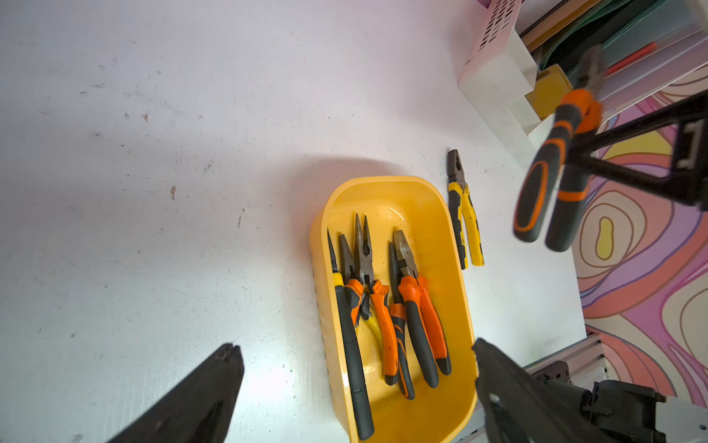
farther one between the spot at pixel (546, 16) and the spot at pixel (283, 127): The spot at pixel (546, 16).
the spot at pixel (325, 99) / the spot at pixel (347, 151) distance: 6.5 cm.
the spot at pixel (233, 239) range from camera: 22.8 cm.
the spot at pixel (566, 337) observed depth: 50.9 cm.
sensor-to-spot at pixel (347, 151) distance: 30.7 cm.
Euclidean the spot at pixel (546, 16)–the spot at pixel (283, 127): 52.9 cm.
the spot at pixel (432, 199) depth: 29.1 cm.
